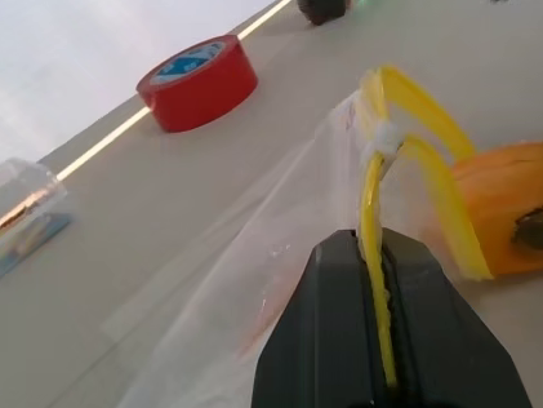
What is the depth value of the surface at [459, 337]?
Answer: roughly 0.063 metres
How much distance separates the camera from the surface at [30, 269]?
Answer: roughly 0.412 metres
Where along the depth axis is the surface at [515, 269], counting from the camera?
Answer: roughly 0.187 metres
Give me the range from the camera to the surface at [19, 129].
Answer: roughly 0.808 metres
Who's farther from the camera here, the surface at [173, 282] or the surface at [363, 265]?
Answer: the surface at [173, 282]
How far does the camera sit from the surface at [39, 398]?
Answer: roughly 0.279 metres
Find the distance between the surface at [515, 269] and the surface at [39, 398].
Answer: roughly 0.247 metres
